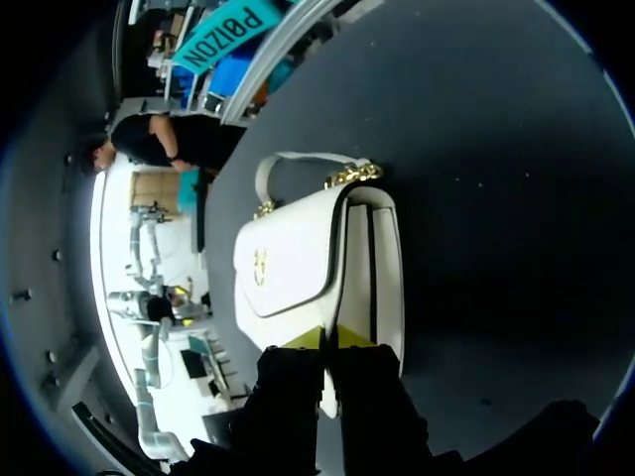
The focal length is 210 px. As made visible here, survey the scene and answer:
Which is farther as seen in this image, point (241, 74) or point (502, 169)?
point (241, 74)

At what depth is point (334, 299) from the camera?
105 mm

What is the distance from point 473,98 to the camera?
80 millimetres

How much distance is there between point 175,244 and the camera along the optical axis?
8.395ft

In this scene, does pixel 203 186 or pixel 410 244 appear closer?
pixel 410 244

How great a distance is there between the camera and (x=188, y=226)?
8.859ft

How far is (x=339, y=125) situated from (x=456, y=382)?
225 millimetres

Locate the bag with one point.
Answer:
[294,269]

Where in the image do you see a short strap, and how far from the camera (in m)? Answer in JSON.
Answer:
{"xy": [263, 180], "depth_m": 0.294}

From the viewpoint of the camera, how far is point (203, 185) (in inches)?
54.94

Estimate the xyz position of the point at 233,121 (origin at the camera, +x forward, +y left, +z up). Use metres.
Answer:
(0.789, 0.445, 0.587)

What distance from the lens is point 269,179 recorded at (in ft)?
0.94

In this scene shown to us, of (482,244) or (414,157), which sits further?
(414,157)

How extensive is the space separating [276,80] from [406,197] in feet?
7.38

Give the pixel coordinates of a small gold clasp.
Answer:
(259, 267)

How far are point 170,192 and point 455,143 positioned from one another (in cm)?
359.5

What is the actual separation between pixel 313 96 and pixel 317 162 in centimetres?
9.2

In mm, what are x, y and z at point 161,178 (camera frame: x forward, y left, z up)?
(2416, 2636, 1065)

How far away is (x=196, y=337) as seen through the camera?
1830mm

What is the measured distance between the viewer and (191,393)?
234.8cm
